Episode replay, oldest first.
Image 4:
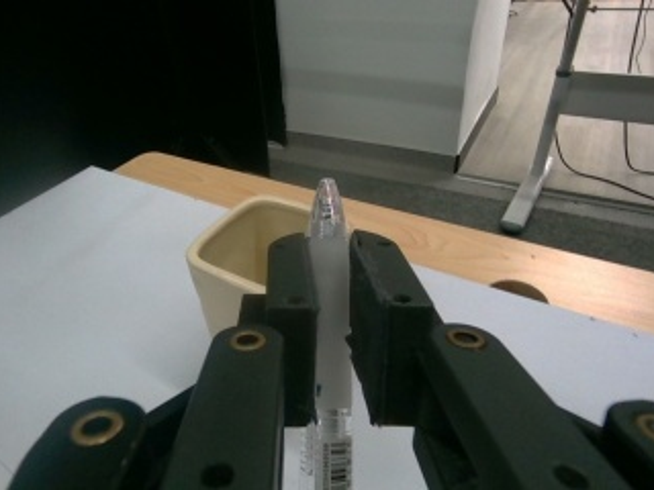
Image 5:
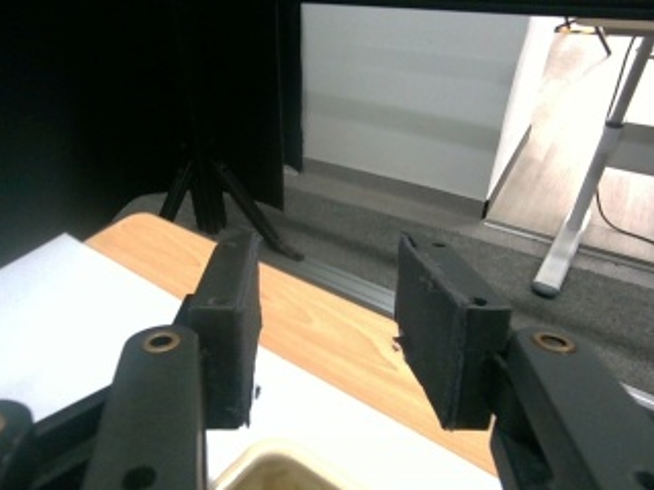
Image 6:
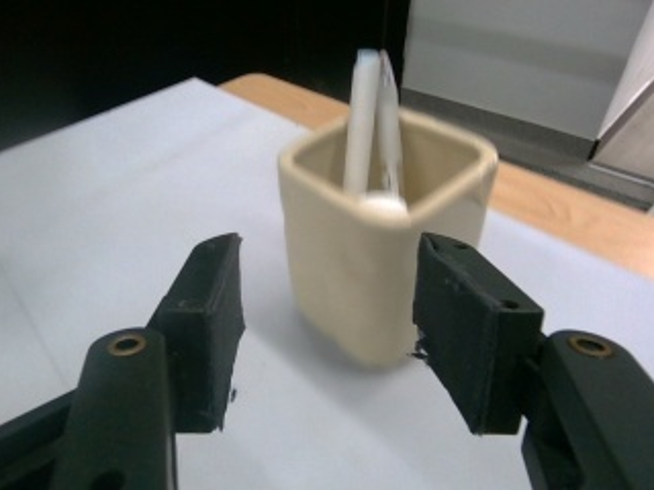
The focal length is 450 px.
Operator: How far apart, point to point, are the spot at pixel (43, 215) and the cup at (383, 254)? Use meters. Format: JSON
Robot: {"estimate_m": 0.316}
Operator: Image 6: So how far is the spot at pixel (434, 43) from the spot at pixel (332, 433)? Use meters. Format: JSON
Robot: {"estimate_m": 1.769}
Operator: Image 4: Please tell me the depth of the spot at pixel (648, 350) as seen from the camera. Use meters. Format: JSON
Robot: {"estimate_m": 0.323}
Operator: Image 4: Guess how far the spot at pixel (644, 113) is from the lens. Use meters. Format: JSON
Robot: {"estimate_m": 1.425}
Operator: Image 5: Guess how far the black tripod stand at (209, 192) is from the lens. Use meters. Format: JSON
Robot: {"estimate_m": 1.457}
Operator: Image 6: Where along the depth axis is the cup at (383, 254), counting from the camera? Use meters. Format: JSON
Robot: {"estimate_m": 0.180}
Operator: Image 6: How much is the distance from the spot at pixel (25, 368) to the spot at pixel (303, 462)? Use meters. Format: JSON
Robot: {"estimate_m": 0.174}
